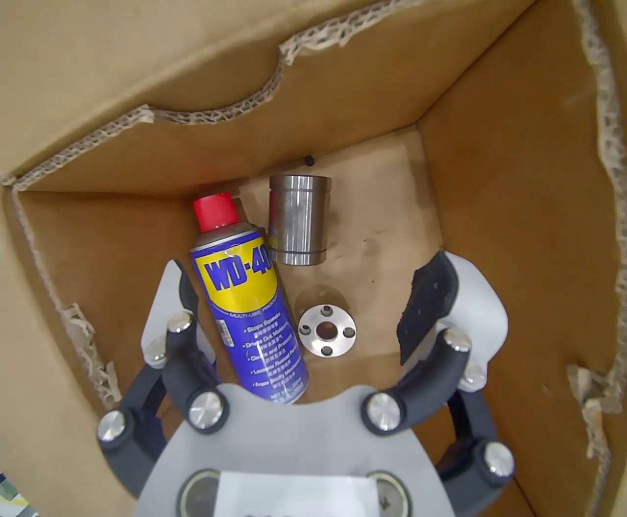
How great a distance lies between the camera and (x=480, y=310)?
0.071 metres

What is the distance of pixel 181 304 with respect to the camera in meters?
0.089

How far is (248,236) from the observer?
0.613 ft

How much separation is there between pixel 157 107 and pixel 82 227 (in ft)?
0.340

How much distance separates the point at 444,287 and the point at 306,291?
172 mm

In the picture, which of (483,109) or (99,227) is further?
(99,227)

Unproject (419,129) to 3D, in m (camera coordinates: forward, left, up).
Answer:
(0.191, -0.096, 0.103)

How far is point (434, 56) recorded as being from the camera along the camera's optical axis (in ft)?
0.297

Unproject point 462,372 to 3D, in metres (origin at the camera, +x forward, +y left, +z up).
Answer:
(0.065, -0.046, -0.035)

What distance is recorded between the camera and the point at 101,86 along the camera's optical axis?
0.071 meters

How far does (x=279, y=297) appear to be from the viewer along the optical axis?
0.676 feet

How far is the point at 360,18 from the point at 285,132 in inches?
2.93

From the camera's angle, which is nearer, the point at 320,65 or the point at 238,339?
the point at 320,65

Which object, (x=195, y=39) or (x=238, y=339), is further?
(x=238, y=339)

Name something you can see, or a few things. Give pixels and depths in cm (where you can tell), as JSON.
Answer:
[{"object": "small black screw", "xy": [309, 158], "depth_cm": 20.6}, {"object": "box wall", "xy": [515, 171]}, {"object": "steel cylinder", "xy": [297, 220], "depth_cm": 17.7}, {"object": "can", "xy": [250, 298], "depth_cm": 18.7}, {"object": "round metal flange", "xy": [327, 331], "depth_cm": 22.9}]

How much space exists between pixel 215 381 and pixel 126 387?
4.32 inches

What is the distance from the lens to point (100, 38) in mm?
66

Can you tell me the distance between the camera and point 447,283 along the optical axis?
0.079m
